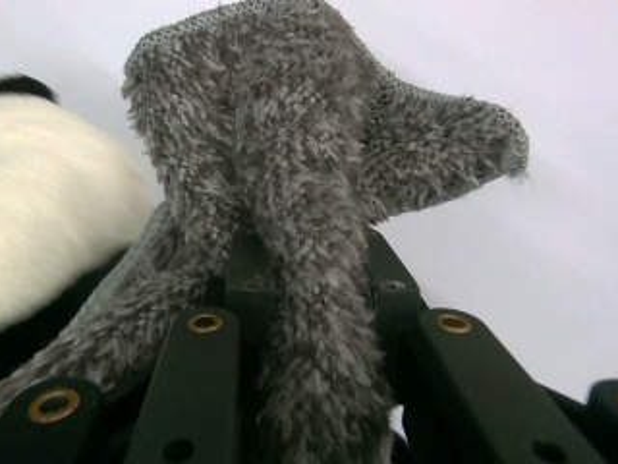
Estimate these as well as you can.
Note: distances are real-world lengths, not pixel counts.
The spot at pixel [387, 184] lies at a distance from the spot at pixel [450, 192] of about nineteen millimetres.
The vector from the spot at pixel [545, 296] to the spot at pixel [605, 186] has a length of sixty-four millimetres.
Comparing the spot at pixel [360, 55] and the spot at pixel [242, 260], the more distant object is the spot at pixel [360, 55].
